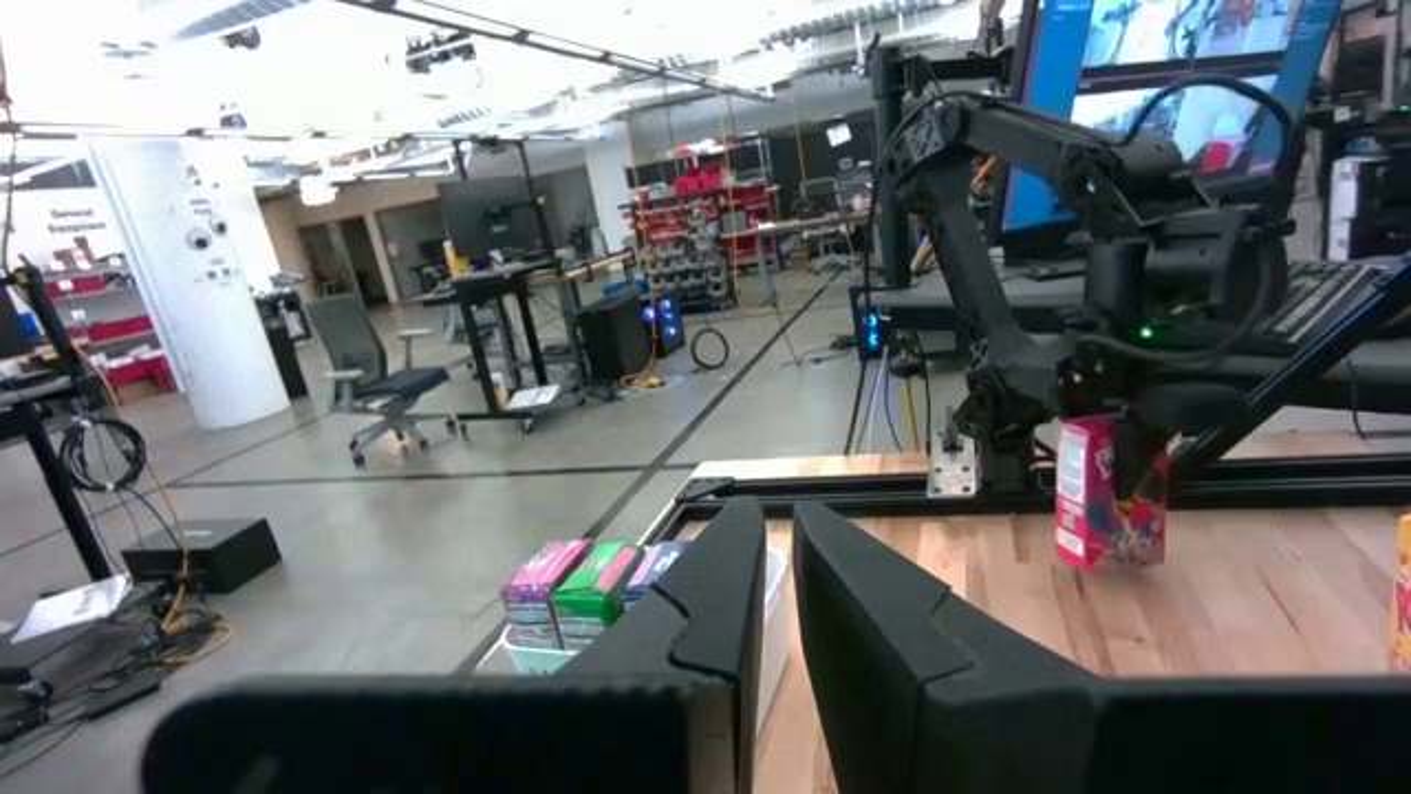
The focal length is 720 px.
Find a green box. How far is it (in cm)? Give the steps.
Position in the image: (589, 592)
Opposite edges: (560, 633), (636, 547)
Size in the image = √((636 - 560)² + (633 - 547)²) = 115 px
True size ≈ 7.7 cm
Distance = focal length × true size / size in the image = 720 × 7.7 / 115 = 48.2 cm
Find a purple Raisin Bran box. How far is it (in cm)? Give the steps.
Position in the image: (541, 574)
Opposite edges: (523, 644), (553, 540)
Size in the image = √((553 - 523)² + (644 - 540)²) = 108 px
True size ≈ 7.5 cm
Distance = focal length × true size / size in the image = 720 × 7.5 / 108 = 50.0 cm
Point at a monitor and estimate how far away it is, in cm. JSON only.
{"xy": [1105, 51], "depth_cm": 78.2}
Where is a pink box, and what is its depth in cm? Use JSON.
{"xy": [1110, 532], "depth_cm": 54.2}
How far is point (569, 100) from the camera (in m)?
4.80
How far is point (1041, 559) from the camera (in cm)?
59.3
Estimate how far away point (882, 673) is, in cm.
6.7
